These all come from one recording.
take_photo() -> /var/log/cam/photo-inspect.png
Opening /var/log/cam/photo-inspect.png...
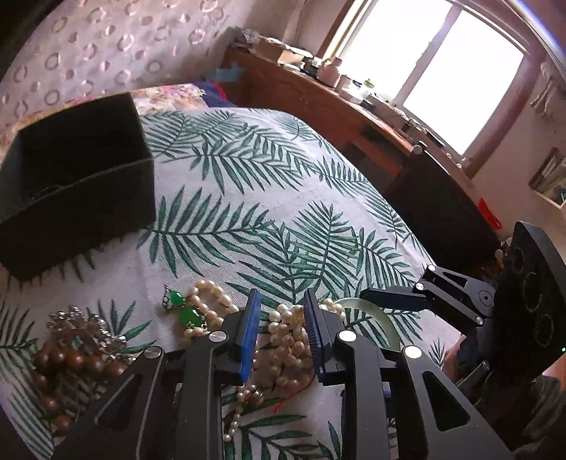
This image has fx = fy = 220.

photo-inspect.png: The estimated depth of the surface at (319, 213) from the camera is twenty-two centimetres.
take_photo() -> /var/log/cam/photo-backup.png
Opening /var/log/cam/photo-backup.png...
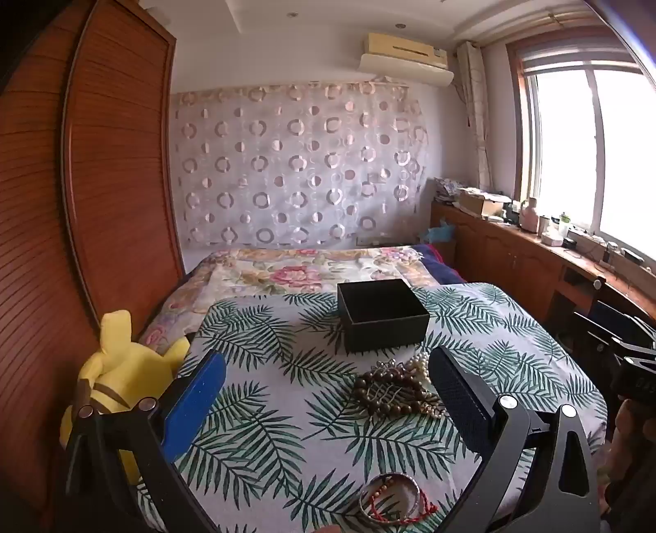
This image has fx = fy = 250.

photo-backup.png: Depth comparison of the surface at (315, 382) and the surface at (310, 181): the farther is the surface at (310, 181).
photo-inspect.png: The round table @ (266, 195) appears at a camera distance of twenty centimetres.
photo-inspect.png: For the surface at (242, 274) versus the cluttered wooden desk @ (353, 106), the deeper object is the cluttered wooden desk @ (353, 106).
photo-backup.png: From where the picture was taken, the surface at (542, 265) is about one hundred five centimetres away.
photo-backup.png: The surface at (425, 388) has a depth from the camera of twenty-nine centimetres.
